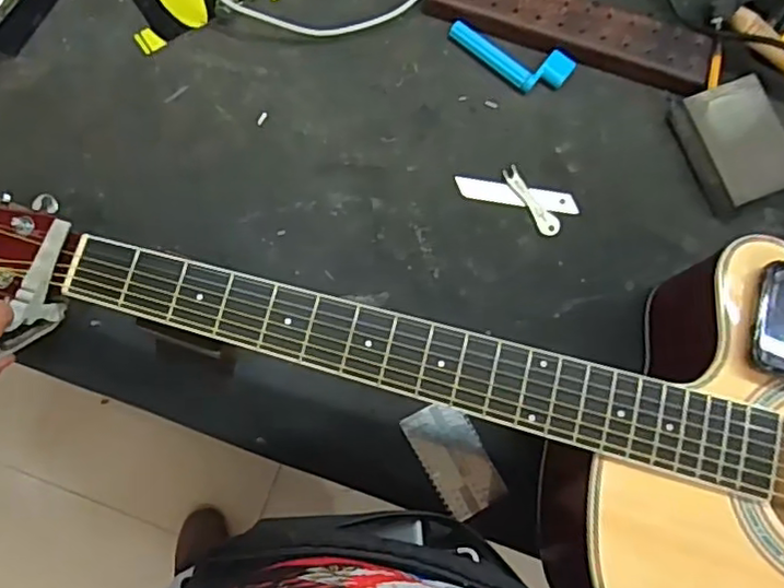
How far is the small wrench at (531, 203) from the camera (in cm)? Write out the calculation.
Edge pixels: (508, 166), (555, 236)
True size across the line of sight ≈ 7.2 cm
Size in pixels = √((555 − 508)² + (236 − 166)²) = 84 px
Focal length ≈ 670 px
Distance = focal length × true size / size in pixels = 670 × 7.2 / 84 = 57.4 cm
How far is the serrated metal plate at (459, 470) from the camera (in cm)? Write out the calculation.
Edge pixels: (425, 407), (484, 511)
True size across the line of sight ≈ 9.4 cm
Size in pixels = √((484 − 425)² + (511 − 407)²) = 120 px
Distance = focal length × true size / size in pixels = 670 × 9.4 / 120 = 52.5 cm
